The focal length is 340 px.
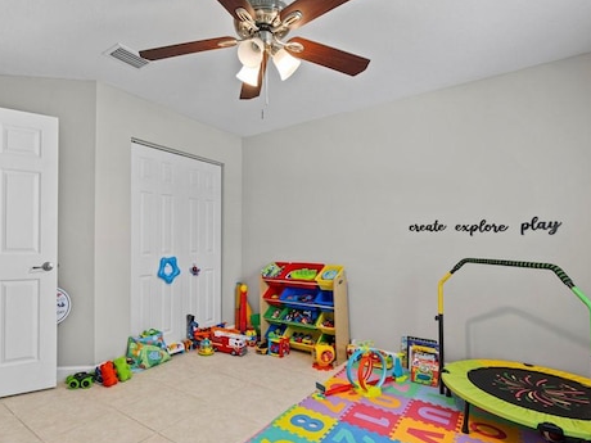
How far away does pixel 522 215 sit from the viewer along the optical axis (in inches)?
116

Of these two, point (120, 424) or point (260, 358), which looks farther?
point (260, 358)

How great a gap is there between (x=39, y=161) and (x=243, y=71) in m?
1.86

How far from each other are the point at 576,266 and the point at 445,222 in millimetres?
915

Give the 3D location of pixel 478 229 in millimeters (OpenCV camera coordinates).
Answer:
(1512, 81, 3082)

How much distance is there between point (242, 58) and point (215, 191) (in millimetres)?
2516

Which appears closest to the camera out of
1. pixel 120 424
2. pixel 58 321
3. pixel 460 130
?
pixel 120 424

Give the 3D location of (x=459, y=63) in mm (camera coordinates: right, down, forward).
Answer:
(1221, -1198, 2860)

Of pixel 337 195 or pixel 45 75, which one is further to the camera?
pixel 337 195

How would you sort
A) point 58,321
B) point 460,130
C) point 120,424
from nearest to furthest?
point 120,424 → point 58,321 → point 460,130

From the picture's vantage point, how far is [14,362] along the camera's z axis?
88.6 inches

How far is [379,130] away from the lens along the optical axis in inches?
140

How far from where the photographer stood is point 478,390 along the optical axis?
2217mm

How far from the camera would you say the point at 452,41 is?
2552 mm

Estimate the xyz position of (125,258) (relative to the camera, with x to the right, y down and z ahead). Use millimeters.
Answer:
(-1612, 354, 2957)

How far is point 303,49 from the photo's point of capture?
1.90m

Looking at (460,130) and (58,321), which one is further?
(460,130)

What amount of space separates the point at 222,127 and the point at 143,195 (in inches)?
54.1

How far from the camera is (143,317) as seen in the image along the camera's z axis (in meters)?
3.18

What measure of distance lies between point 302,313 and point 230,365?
969mm

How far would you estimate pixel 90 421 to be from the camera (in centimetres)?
196

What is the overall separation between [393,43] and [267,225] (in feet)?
7.67

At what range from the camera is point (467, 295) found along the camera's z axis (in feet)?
10.2
